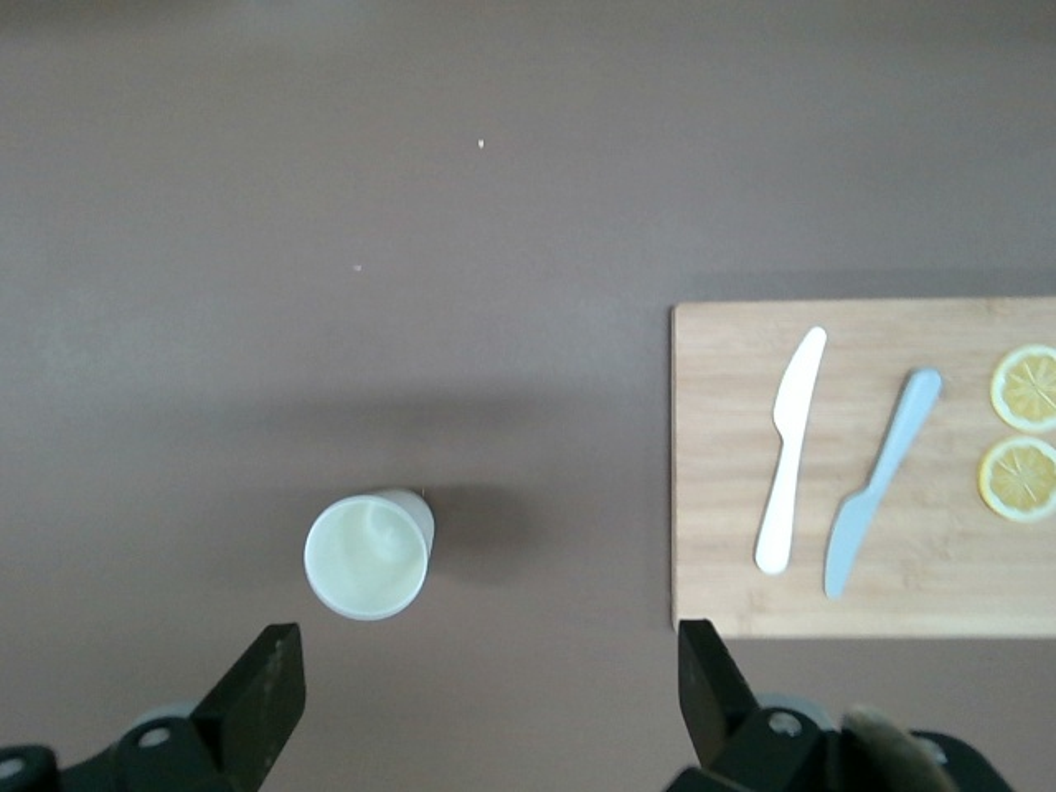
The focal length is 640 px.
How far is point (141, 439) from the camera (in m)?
0.476
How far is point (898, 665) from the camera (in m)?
0.462
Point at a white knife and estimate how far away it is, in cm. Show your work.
Pixel: (801, 375)
Opposite edges: (766, 571), (807, 332)
Size in pixels = sqrt((807 - 766)^2 + (571 - 332)^2) = 242 px
Physical size: about 17.0 cm
Depth = focal length * physical size / size in pixels = 640 * 17.0 / 242 = 45.0 cm
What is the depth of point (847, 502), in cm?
44.5
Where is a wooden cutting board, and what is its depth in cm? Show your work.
Pixel: (944, 568)
Opposite edges: (863, 301), (863, 636)
Size in pixels = 636 - 301 = 335 px
Physical size: about 23.8 cm
Depth = focal length * physical size / size in pixels = 640 * 23.8 / 335 = 45.5 cm
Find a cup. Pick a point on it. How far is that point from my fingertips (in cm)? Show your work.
Where the fingertips would meet: at (489, 631), depth: about 16.4 cm
Cup: at (368, 545), depth: about 42.1 cm
Forward = object depth - fingertip depth = 42.1 - 16.4 = 25.7 cm
Right of the fingertips: about -9.7 cm
Down from the fingertips: about 3.7 cm
Total distance = sqrt(forward^2 + right^2 + down^2) = sqrt(25.7^2 + (-9.7)^2 + 3.7^2) = 27.7 cm
